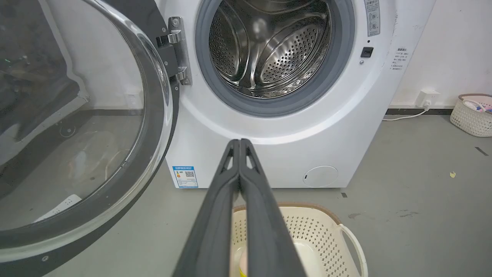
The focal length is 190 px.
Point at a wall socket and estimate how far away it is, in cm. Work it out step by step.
Location: (428, 95)
Edge pixels: (416, 98), (437, 98)
Apparent size = 437 - 416 = 21 px
Actual size ≈ 10.7 cm
Depth = focal length × actual size / apparent size = 190 × 10.7 / 21 = 96.8 cm
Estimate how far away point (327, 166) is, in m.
0.585
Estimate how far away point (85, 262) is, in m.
0.495
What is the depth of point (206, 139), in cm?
52.0
